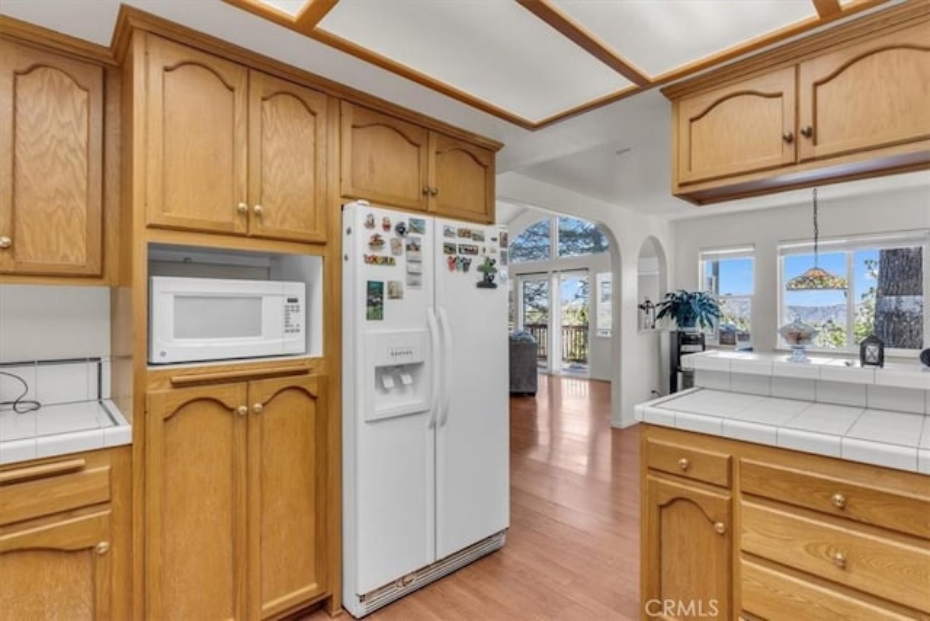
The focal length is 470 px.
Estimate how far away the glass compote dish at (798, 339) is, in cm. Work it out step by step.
Endpoints: (797, 316), (797, 362)
True size ≈ 26.8 cm
Apparent size = 362 − 316 = 46 px
Depth = focal length × true size / apparent size = 470 × 26.8 / 46 = 273.8 cm
